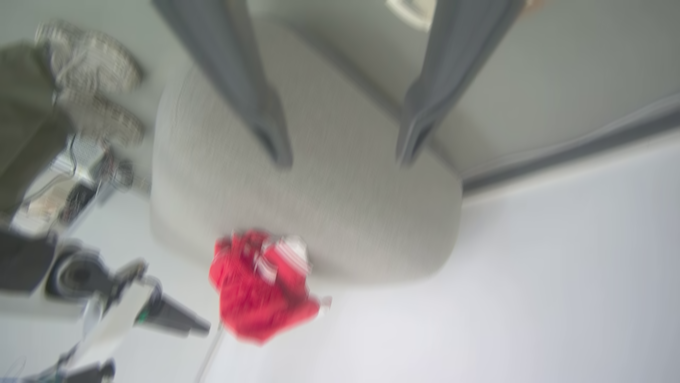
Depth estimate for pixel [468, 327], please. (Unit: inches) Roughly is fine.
Approximately 20 inches.

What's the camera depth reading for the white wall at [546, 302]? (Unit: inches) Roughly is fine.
17 inches from the camera.

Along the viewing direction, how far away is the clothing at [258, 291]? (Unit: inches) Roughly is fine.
It's roughly 17 inches from the lens.

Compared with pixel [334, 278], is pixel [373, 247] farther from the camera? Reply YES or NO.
NO

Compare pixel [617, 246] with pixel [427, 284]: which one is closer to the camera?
pixel [617, 246]

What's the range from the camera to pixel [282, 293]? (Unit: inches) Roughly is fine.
Around 18 inches.

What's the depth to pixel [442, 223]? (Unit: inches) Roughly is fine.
Pixel [442, 223] sits about 19 inches away.

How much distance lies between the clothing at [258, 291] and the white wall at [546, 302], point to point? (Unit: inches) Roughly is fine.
20 inches

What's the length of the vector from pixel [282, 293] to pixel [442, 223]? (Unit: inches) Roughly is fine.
Around 13 inches.

